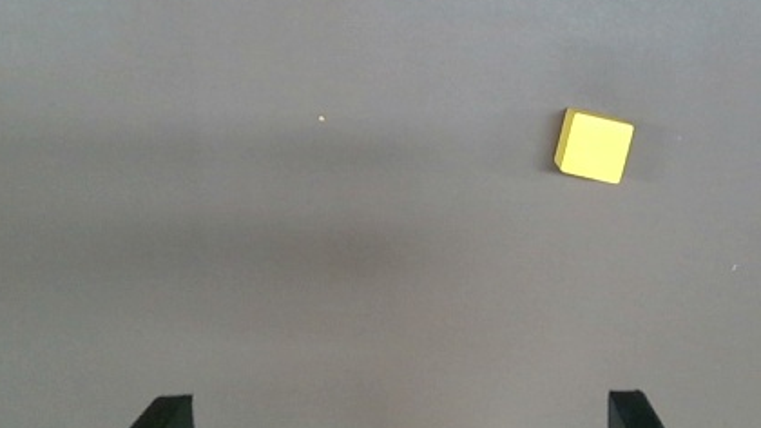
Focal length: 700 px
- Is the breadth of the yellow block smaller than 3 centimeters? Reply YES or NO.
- NO
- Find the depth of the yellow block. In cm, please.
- about 56.2 centimeters
